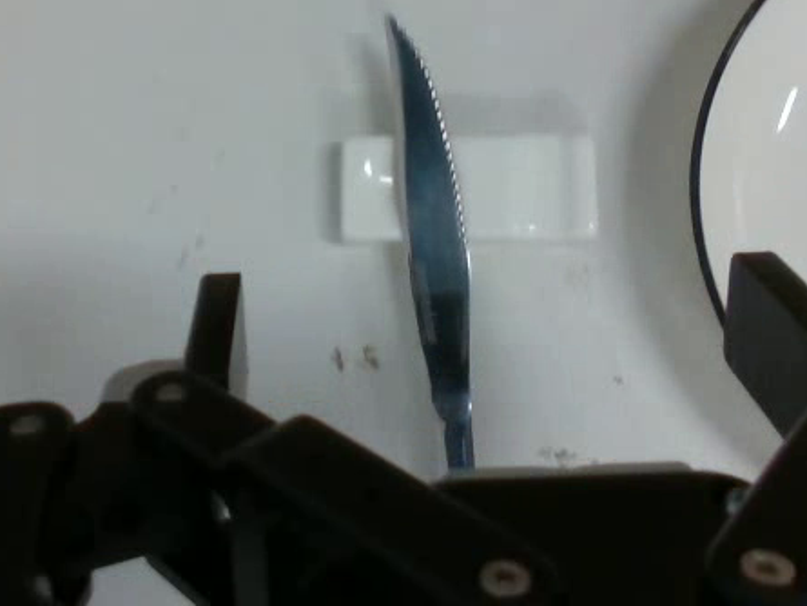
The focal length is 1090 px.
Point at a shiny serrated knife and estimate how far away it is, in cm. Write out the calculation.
Pixel: (432, 205)
Endpoints: (409, 245), (465, 238)
Size in pixels = sqrt((465 - 409)^2 + (245 - 238)^2) = 56 px
Actual size: about 1.6 cm
Depth = focal length * actual size / size in pixels = 1090 * 1.6 / 56 = 31.1 cm
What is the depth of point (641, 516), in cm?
10.9
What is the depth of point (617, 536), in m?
0.106
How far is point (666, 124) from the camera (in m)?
0.322
